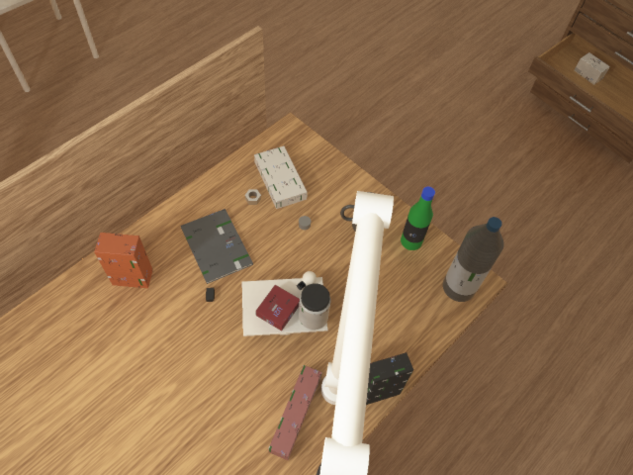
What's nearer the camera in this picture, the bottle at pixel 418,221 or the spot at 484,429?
the bottle at pixel 418,221
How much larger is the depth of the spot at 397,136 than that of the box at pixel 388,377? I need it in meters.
about 1.63 m
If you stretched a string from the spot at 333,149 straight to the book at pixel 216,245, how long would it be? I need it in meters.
about 0.47 m
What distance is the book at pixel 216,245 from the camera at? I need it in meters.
about 1.58 m
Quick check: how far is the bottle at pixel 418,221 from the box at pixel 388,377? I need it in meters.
about 0.43 m
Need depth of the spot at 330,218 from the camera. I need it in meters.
about 1.65 m
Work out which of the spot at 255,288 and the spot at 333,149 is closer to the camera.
the spot at 255,288
